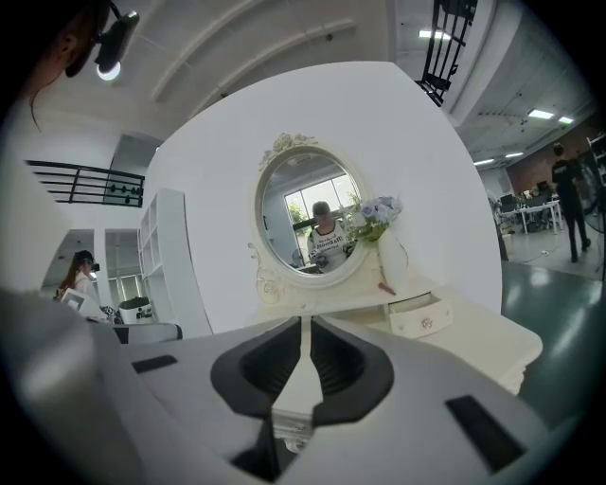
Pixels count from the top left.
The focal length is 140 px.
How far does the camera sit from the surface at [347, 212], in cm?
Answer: About 55.8 centimetres.
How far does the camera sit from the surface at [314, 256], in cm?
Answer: About 60.2 centimetres.
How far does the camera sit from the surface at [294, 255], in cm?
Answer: About 63.4 centimetres.
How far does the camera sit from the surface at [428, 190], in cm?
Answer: About 42.9 centimetres.
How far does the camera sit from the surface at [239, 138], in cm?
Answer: About 73.7 centimetres.
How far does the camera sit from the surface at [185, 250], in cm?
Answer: About 100.1 centimetres.
